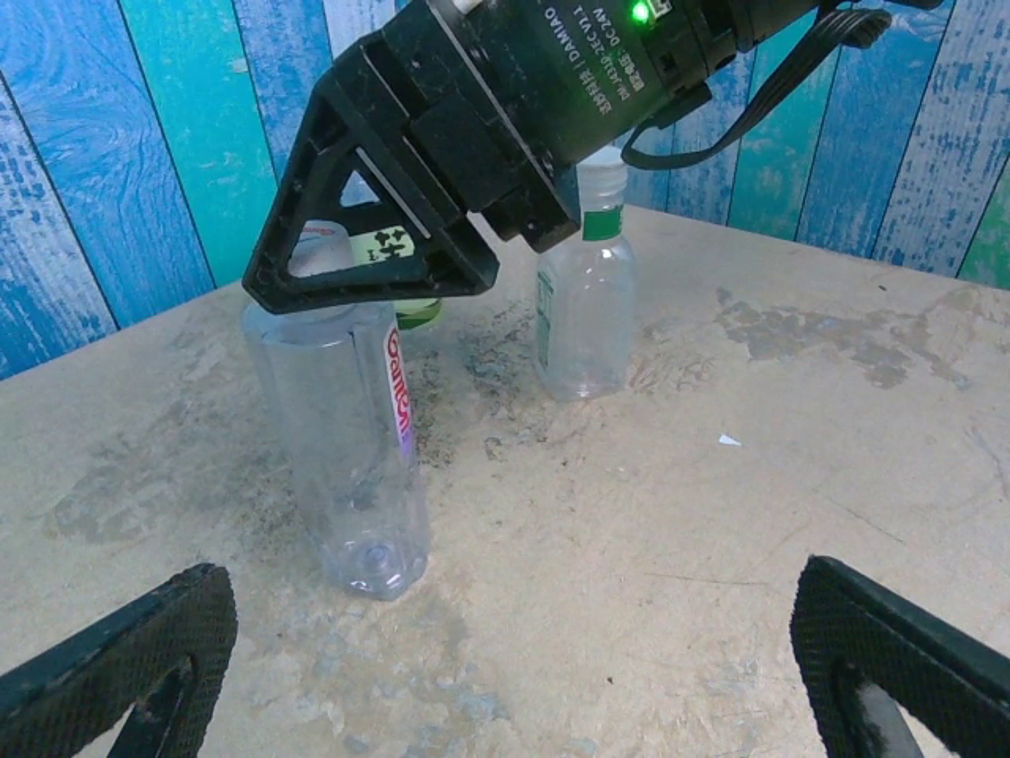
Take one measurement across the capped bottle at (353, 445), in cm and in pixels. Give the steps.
Physical span ~ 5.1 cm
Edge pixels: (290, 457), (412, 435)
Span in pixels = sqrt((412 - 290)**2 + (457 - 435)**2) = 124 px
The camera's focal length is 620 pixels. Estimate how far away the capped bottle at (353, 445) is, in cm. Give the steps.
Distance from the camera = focal length * physical span / span in pixels = 620 * 5.1 / 124 = 25.5 cm
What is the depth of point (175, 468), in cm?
38.4
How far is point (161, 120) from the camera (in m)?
0.516
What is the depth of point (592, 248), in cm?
37.4
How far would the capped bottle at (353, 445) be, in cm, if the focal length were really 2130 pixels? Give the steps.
Distance from the camera = focal length * physical span / span in pixels = 2130 * 5.1 / 124 = 87.6 cm
